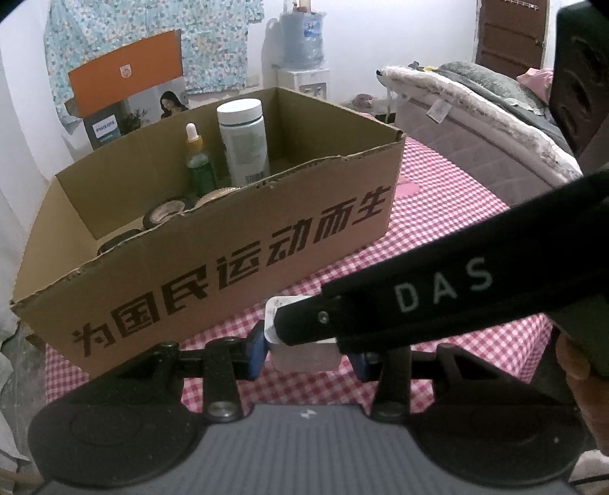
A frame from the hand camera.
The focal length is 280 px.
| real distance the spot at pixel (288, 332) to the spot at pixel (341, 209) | 5.3 inches |
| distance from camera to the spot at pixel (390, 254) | 10.4 inches |
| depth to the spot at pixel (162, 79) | 32.6 inches |
